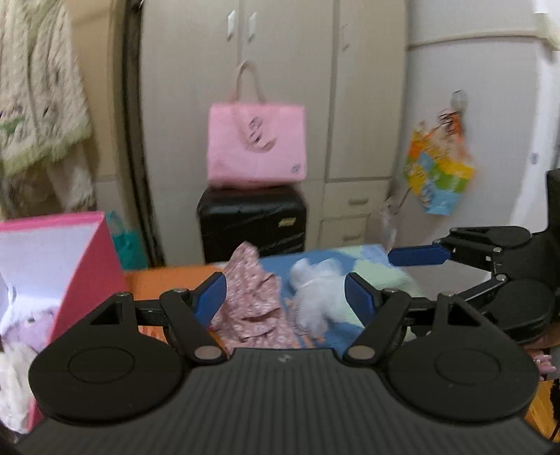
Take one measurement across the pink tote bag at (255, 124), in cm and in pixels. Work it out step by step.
Physical size ≈ 31.6 cm
Edge pixels: (208, 124), (305, 124)
Size in pixels = 305 - 208 = 97 px
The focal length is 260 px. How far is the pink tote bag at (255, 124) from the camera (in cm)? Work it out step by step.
Distance from the camera = focal length * physical size / size in pixels = 260 * 31.6 / 97 = 84.7 cm
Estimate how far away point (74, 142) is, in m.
0.693
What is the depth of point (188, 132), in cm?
84.2
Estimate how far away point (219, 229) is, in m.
0.797
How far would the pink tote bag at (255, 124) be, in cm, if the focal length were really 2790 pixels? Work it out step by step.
Distance from the camera = focal length * physical size / size in pixels = 2790 * 31.6 / 97 = 908.9 cm
